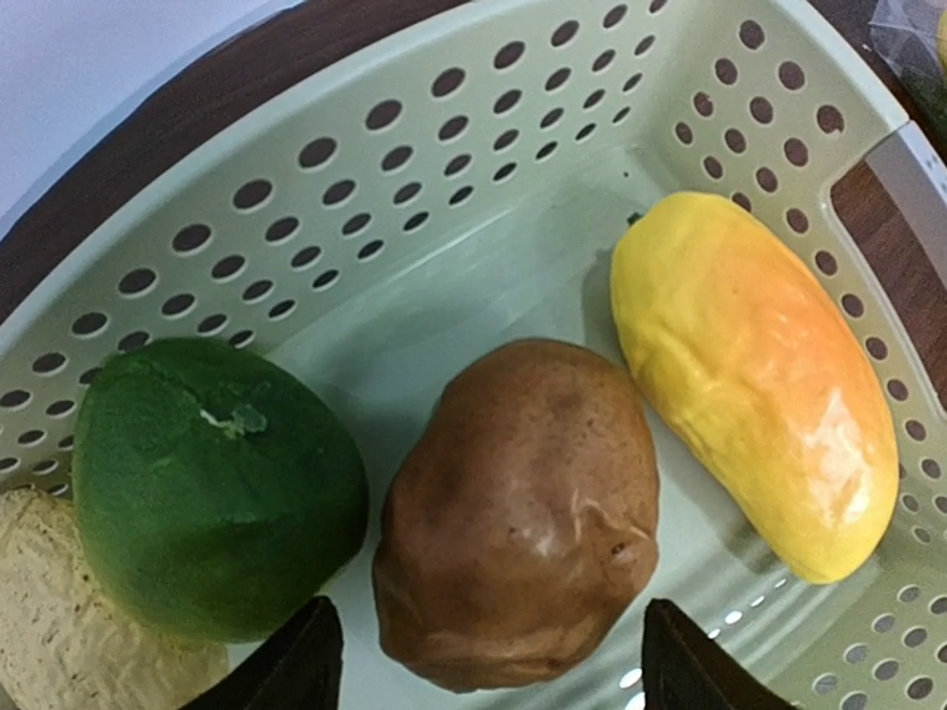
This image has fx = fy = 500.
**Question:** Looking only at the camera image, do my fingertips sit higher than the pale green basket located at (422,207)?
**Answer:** no

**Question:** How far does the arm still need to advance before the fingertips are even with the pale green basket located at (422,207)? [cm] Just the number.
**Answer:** 7.1

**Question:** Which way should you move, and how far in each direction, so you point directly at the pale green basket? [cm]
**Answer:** left 1.9, up 7.3

